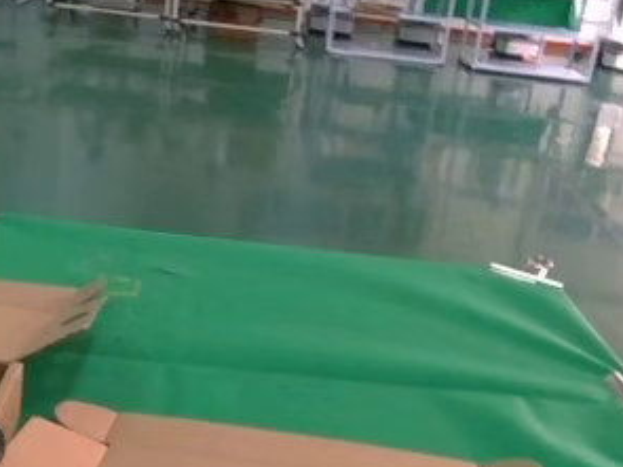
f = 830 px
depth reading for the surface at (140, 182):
3.20 m
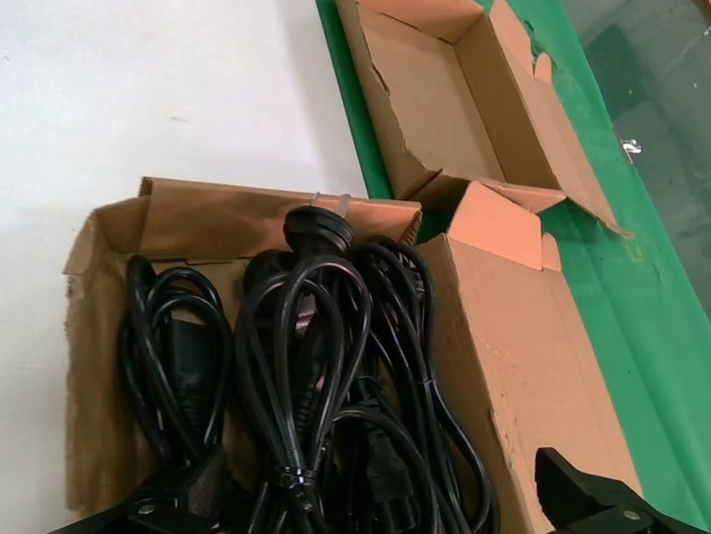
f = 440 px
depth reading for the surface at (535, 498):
0.26 m
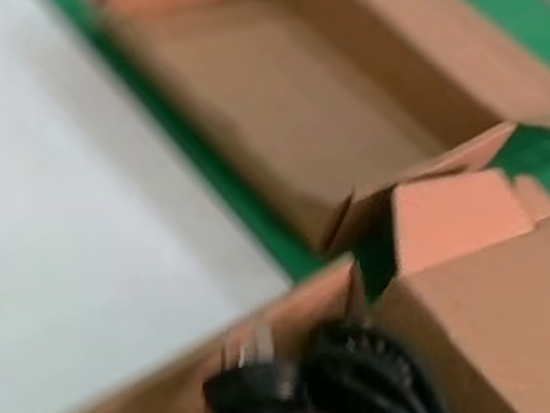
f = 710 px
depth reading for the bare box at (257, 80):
0.51 m
